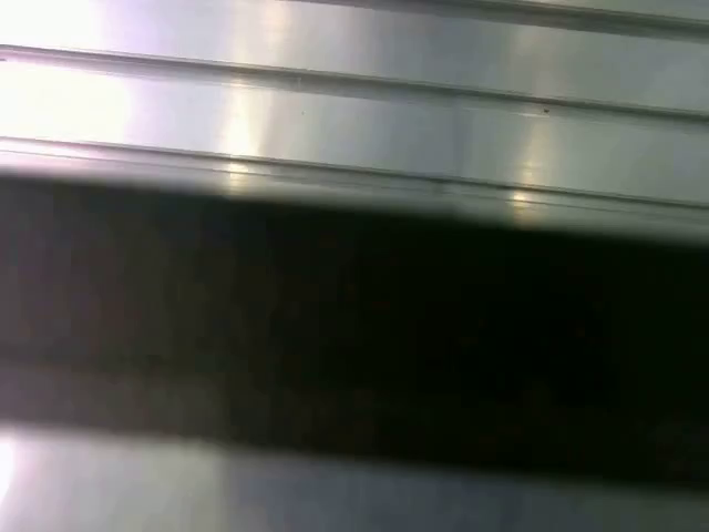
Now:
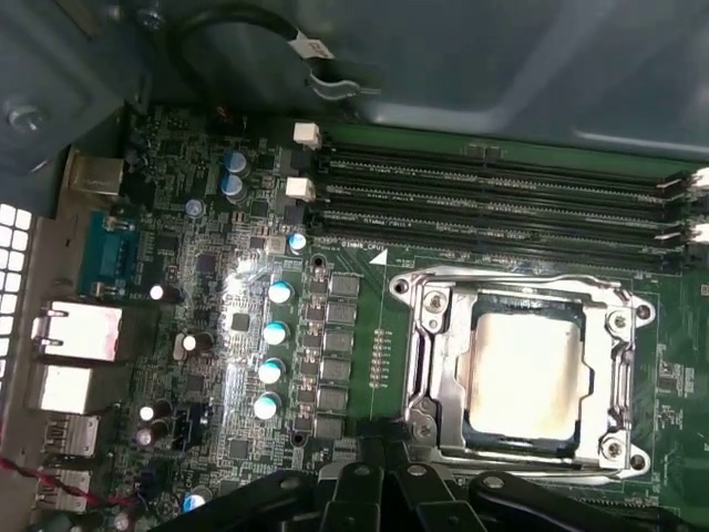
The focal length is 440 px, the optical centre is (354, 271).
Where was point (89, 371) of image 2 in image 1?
out of view
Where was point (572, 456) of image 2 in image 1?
out of view
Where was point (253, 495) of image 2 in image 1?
on the gripper
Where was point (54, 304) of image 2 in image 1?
out of view
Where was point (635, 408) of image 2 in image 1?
out of view
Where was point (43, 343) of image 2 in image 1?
out of view
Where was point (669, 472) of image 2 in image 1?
out of view
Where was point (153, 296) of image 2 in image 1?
out of view
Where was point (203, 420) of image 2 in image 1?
out of view
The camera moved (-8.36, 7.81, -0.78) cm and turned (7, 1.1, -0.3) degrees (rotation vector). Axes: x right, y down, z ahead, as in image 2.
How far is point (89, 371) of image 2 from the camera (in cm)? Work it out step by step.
In image 1: out of view, so can't triangulate
Depth ≈ 13.8 cm
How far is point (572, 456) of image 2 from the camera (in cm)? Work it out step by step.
In image 1: out of view, so can't triangulate
Depth ≈ 16.1 cm
